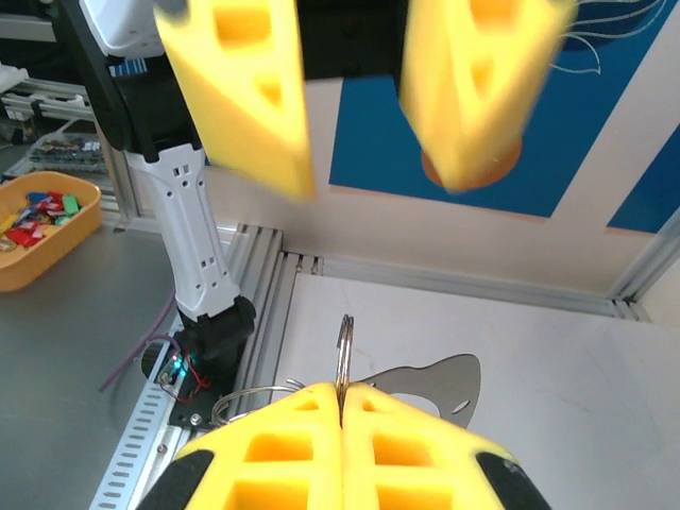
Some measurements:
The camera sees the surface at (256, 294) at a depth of 27.8 inches.
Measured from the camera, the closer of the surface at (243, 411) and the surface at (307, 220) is the surface at (243, 411).
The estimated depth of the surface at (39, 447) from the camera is 19.4 inches.
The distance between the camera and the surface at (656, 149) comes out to 26.2 inches.
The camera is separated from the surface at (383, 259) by 34.2 inches.
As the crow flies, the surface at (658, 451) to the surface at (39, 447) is 32.4 inches.
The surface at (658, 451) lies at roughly 23.4 inches from the camera.
